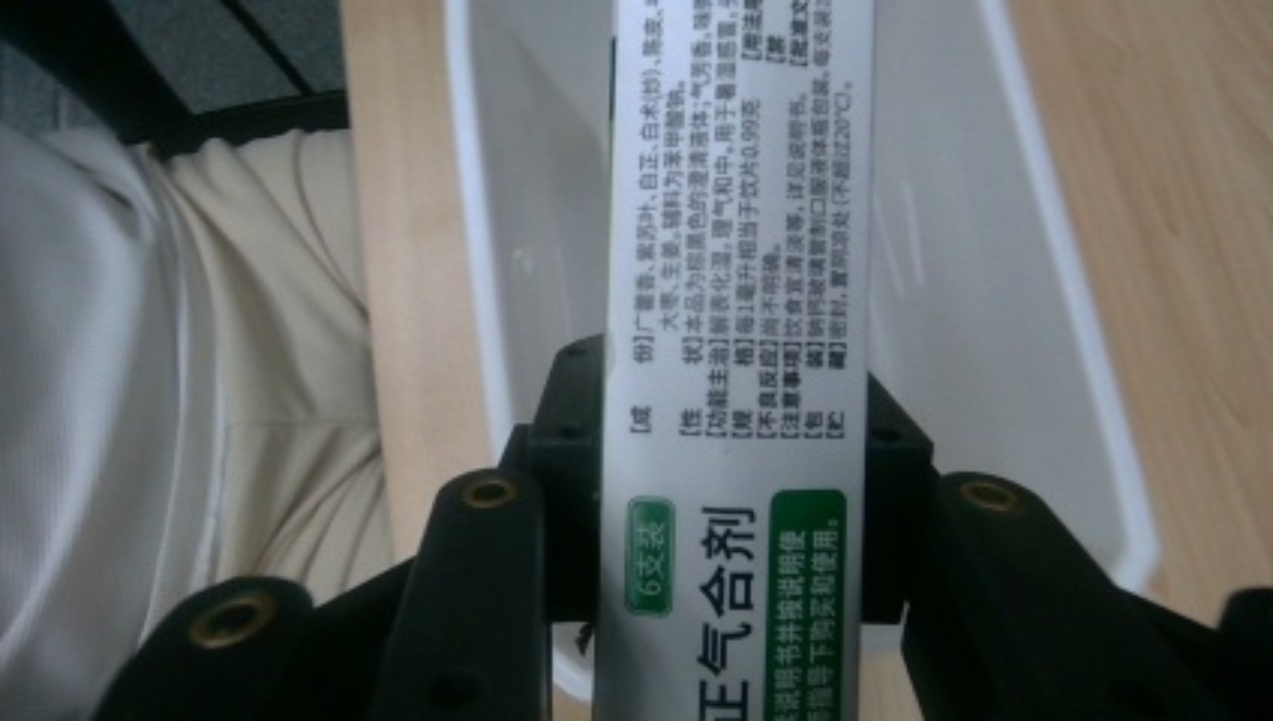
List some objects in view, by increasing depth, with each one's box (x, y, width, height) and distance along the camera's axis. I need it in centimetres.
white plastic bin: [447, 0, 709, 589], 32.3 cm
beige cloth: [165, 132, 228, 469], 37.9 cm

